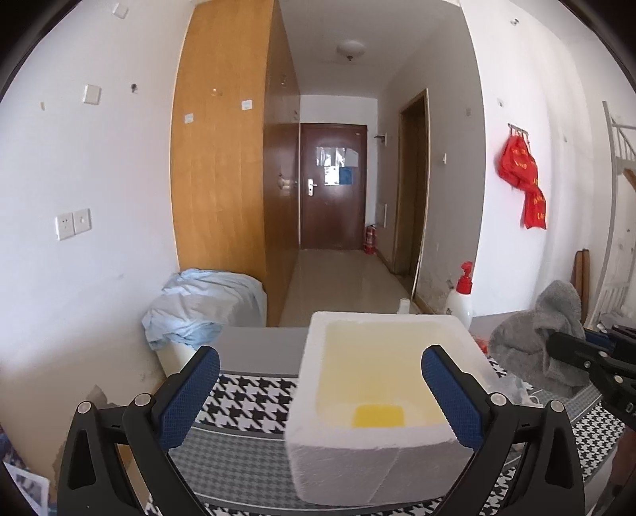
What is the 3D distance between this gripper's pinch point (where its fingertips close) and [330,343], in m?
0.130

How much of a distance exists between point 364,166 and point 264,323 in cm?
307.0

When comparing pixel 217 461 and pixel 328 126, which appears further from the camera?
pixel 328 126

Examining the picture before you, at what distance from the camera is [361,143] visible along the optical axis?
11.004 feet

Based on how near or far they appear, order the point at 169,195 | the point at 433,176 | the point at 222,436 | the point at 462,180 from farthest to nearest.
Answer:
the point at 433,176
the point at 462,180
the point at 169,195
the point at 222,436

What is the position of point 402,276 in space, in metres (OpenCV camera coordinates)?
(1.003, -0.006, 2.842)

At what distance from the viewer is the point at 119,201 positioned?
77.8 cm

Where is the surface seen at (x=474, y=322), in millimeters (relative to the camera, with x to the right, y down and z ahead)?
(399, 118, 532)

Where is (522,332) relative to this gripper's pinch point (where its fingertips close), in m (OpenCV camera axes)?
(0.164, 0.010, 0.012)

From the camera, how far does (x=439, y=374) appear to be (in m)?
0.089

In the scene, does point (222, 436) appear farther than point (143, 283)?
No

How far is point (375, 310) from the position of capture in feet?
6.953

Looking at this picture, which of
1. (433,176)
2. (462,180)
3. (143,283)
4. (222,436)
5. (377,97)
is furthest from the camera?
(377,97)

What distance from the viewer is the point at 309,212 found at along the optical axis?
3745 millimetres

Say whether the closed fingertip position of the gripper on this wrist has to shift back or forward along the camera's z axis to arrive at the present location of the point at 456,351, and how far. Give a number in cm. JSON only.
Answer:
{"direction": "forward", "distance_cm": 9.2}

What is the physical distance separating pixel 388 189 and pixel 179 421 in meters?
3.294

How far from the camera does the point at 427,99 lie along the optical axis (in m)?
1.576

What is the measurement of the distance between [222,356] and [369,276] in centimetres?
259.0

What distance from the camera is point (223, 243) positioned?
1.346 metres

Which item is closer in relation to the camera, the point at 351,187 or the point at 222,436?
the point at 222,436

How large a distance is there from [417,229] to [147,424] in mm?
2599

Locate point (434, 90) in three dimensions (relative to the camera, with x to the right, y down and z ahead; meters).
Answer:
(0.962, -1.563, 1.434)

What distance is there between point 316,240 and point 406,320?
3698 mm

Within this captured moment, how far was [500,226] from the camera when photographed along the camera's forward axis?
3.930 feet

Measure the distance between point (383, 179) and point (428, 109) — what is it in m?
1.575

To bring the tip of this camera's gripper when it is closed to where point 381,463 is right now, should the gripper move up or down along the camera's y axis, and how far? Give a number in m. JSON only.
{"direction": "down", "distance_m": 0.093}

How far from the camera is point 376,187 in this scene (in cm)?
358.2
